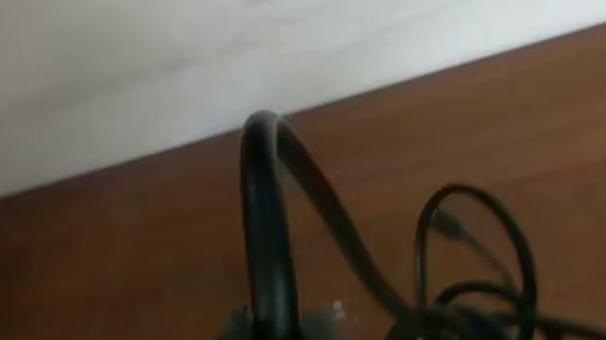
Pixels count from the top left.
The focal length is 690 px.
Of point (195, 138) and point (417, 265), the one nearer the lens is point (417, 265).
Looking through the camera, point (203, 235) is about 74.3 centimetres away.
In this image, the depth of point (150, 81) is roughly 72.3 centimetres.
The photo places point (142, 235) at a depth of 77.6 centimetres.
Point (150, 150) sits 83.1 centimetres from the camera.
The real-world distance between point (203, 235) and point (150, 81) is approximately 17.4 centimetres.
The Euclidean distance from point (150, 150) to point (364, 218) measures 29.5 centimetres.
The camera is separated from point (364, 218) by 68.0 centimetres.
